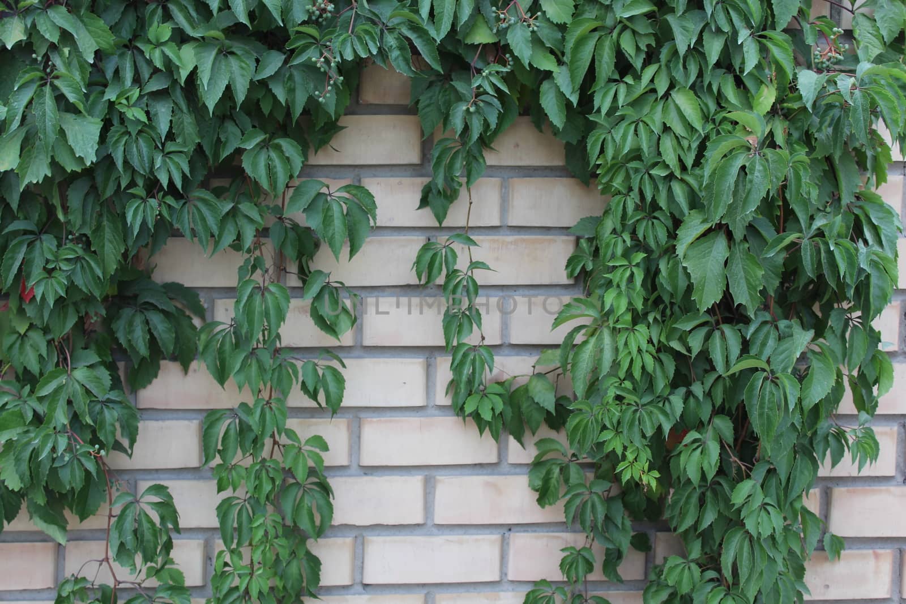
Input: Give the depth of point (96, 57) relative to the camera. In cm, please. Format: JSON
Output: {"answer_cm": 168.9}
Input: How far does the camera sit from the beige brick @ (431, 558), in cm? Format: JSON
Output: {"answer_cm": 188.5}
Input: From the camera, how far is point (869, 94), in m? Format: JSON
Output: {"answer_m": 1.639}
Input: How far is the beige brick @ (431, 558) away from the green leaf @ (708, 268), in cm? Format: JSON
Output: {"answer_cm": 72.8}
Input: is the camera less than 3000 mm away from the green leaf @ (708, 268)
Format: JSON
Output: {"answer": true}
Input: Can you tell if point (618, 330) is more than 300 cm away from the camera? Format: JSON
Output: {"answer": false}
